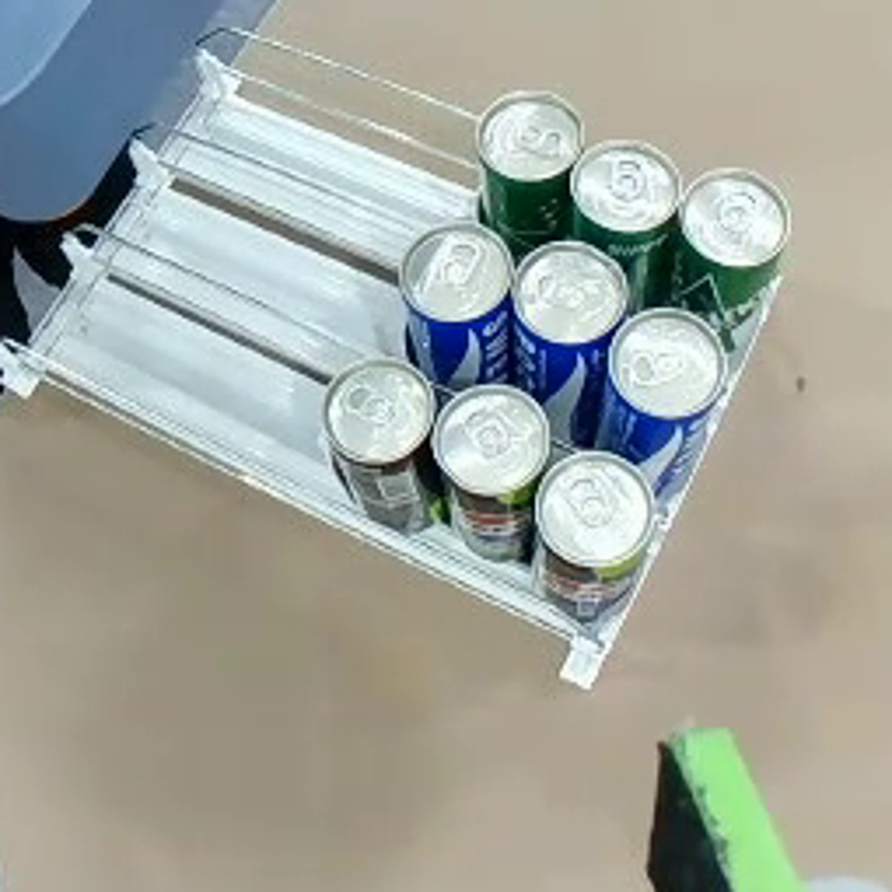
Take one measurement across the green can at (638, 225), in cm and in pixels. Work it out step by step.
Real span ≈ 4.9 cm
Edges: (571, 225), (676, 225)
Span in the image = 676 − 571 = 105 px
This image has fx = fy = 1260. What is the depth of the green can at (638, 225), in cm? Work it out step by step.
Distance from the camera = focal length × real span / span in the image = 1260 × 4.9 / 105 = 58.8 cm
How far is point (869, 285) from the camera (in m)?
0.679
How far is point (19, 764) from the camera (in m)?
0.643
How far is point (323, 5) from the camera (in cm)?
81.0
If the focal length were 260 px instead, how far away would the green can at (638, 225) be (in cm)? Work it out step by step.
Distance from the camera = focal length × real span / span in the image = 260 × 4.9 / 105 = 12.1 cm
